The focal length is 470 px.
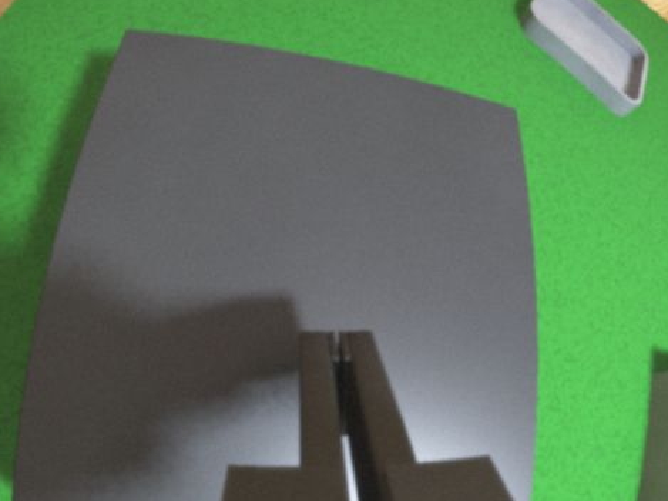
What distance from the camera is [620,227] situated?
310mm

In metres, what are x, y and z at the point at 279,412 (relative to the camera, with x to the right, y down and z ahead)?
(-0.017, 0.051, 0.142)

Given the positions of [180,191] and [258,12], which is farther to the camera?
[258,12]

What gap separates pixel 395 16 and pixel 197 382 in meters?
0.293

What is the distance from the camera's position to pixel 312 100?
0.182 metres

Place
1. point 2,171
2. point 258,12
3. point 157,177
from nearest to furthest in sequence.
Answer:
point 157,177, point 2,171, point 258,12

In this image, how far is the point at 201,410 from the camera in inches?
5.35

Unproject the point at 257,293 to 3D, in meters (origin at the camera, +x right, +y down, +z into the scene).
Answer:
(-0.025, 0.014, 0.152)

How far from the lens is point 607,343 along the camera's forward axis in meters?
0.275

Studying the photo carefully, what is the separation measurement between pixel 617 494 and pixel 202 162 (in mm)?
317

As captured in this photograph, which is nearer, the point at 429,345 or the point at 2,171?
the point at 429,345

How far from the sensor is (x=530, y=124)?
315mm

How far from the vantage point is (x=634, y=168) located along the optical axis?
0.338 meters

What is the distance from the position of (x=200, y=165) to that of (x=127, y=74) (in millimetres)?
53

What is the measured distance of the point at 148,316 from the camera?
5.53 inches

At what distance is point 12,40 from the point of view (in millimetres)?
236

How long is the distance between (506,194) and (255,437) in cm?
13.9
